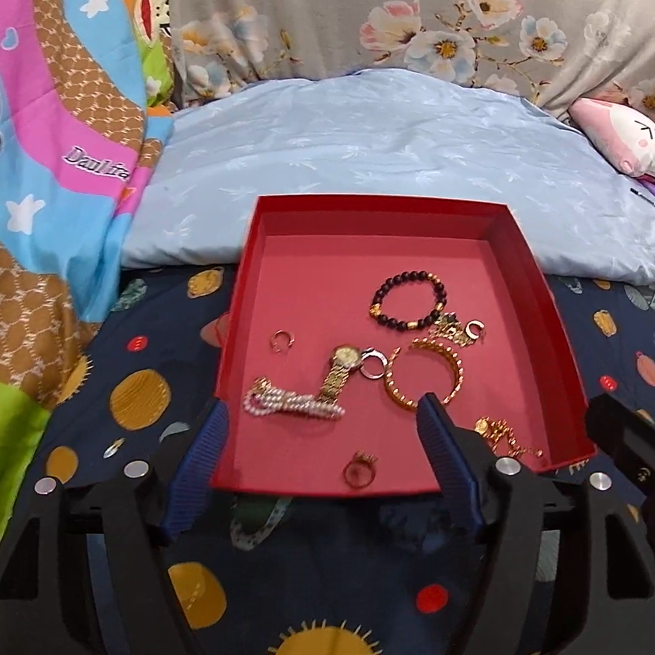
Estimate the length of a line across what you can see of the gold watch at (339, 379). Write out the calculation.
Actual span ≈ 4.4 cm
Edge pixels: (332, 403), (351, 345)
Span in pixels = sqrt((351 - 332)^2 + (403 - 345)^2) = 61 px
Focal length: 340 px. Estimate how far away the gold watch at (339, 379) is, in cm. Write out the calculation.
Distance from the camera = focal length * actual span / span in pixels = 340 * 4.4 / 61 = 24.5 cm
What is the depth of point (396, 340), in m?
0.260
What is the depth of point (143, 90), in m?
0.484
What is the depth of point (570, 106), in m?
0.728
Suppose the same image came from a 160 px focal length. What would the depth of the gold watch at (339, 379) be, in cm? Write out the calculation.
Distance from the camera = focal length * actual span / span in pixels = 160 * 4.4 / 61 = 11.5 cm
